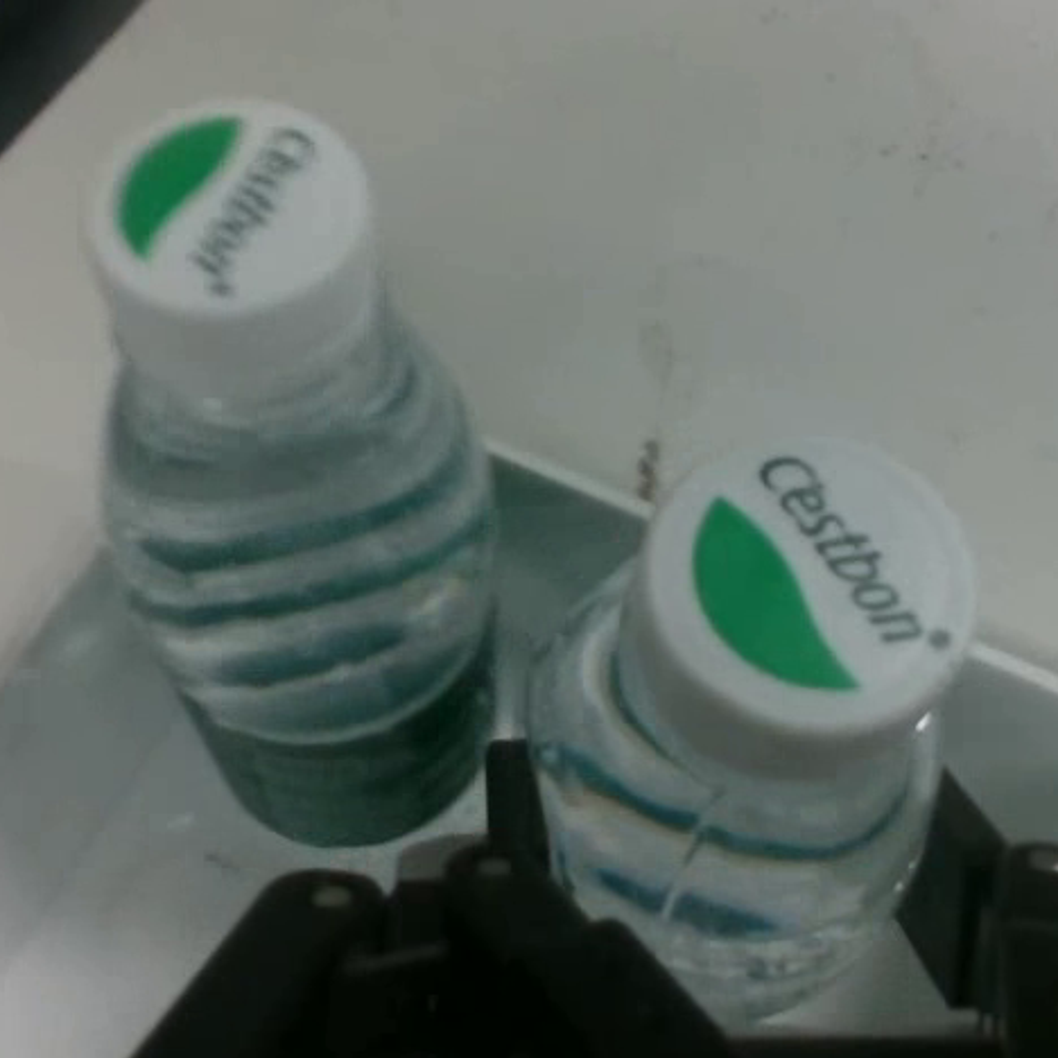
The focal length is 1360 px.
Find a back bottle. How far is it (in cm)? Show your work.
Pixel: (297, 588)
Endpoints: (105, 486), (486, 462)
Size in the image = √((486 - 105)² + (486 - 462)²) = 382 px
Actual size ≈ 5.2 cm
Depth = focal length · actual size / size in the image = 1360 · 5.2 / 382 = 18.5 cm
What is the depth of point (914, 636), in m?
0.121
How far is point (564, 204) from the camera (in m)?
0.370
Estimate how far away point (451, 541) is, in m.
0.190
